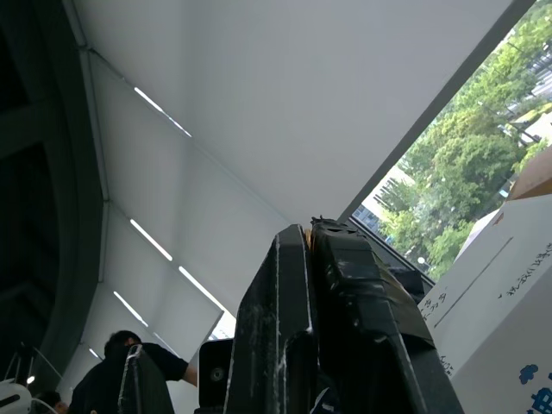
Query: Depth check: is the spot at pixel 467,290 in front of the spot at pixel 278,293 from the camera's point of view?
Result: No
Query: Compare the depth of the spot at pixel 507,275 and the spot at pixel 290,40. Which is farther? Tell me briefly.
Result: The spot at pixel 290,40 is the farther one.
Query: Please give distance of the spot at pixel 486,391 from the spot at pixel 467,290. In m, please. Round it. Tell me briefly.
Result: Around 0.07 meters, point to point.
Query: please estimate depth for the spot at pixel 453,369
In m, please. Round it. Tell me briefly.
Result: About 0.19 meters from the camera.
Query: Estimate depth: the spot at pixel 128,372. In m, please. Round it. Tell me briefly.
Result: The spot at pixel 128,372 sits about 0.12 meters away.
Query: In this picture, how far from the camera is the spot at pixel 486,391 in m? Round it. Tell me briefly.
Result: Maybe 0.18 meters.
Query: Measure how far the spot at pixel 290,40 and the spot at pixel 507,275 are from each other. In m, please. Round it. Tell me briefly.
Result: Somewhere around 0.80 meters.
